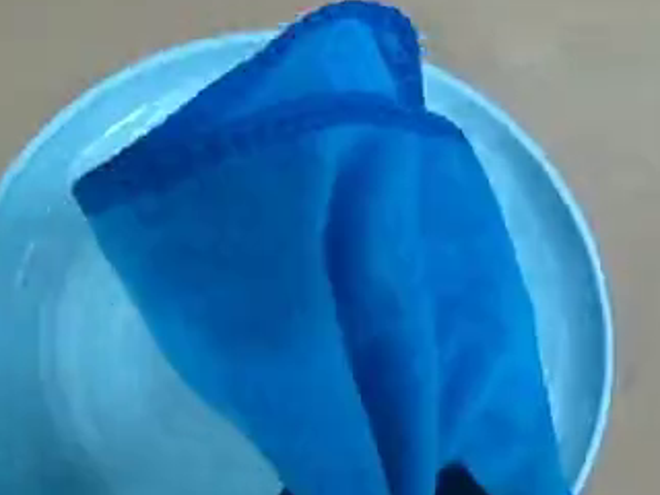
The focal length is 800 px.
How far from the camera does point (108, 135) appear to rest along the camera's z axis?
0.251m

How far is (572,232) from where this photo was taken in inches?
9.44

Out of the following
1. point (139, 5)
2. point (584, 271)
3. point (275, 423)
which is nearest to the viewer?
point (275, 423)

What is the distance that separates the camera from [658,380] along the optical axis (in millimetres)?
267

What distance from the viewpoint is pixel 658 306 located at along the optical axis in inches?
10.42

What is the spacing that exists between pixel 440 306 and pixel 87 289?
15.6cm

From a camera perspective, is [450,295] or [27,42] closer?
[450,295]

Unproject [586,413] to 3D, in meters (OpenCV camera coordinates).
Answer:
(0.081, 0.053, 0.245)

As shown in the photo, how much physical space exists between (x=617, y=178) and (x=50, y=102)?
187 millimetres

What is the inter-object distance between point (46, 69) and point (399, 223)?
173 millimetres

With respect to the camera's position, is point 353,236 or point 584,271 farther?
point 584,271

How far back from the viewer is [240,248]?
13.5cm

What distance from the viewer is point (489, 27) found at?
10.20 inches

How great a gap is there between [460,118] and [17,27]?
142 mm

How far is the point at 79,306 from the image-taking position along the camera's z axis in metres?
0.264

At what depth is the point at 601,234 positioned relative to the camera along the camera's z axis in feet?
0.864

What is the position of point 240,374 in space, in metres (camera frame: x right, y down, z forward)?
(-0.014, 0.021, 0.134)
